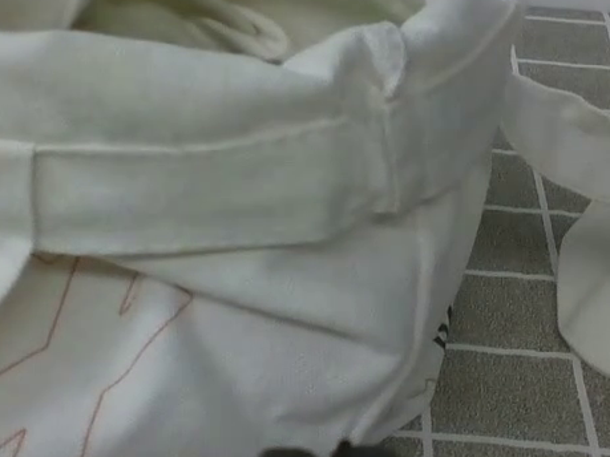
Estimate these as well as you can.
1. Could you check if pixel (25,230) is closer to the camera than 7.5 inches? Return JSON.
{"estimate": false}
2. Give the depth of pixel (606,214) relative to the camera. Answer in inches. Return JSON.
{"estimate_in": 16.9}
3. Determine whether the bag located at (104,257) or pixel (550,32) is closer to the camera. Return JSON.
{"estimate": "bag located at (104,257)"}
